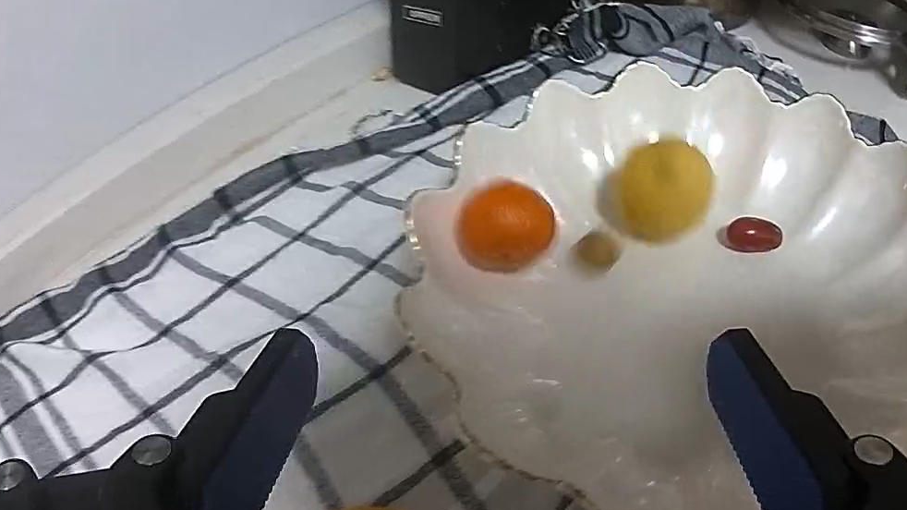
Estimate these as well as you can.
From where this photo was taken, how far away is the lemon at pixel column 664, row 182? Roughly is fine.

30 cm.

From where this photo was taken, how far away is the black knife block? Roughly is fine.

43 cm.

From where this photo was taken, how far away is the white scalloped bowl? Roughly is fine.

26 cm.

